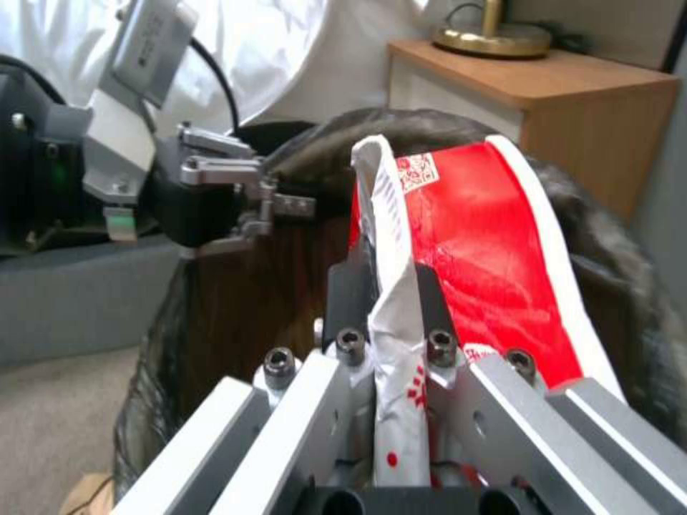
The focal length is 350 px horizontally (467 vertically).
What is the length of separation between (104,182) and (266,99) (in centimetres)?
44.9

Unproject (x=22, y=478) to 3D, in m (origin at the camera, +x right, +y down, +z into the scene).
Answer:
(-0.507, 0.264, 0.548)

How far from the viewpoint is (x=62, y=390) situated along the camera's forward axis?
0.657 m

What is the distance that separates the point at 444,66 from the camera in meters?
0.523

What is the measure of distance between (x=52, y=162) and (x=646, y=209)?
2.503 ft

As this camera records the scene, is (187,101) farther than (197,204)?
Yes

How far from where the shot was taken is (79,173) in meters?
0.181

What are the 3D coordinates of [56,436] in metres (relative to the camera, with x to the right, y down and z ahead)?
(-0.496, 0.234, 0.596)

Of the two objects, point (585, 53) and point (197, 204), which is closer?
point (197, 204)

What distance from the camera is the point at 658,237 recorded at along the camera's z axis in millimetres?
570

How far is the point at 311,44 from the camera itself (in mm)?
617

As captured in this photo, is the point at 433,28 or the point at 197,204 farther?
the point at 433,28

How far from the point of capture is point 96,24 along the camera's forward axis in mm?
521

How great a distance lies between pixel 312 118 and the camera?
0.719 meters

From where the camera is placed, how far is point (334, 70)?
70.4 centimetres

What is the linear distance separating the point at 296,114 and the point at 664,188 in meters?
0.632

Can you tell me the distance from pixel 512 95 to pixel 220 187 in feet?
1.183

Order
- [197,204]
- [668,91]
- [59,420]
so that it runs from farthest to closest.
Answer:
[59,420] → [668,91] → [197,204]

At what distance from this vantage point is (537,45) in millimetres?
572

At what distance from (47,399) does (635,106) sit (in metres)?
1.026

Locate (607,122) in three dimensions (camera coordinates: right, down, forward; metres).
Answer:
(0.354, -0.135, 0.465)

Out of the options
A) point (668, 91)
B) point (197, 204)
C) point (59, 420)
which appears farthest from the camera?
point (59, 420)

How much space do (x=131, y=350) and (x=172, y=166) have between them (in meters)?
0.656
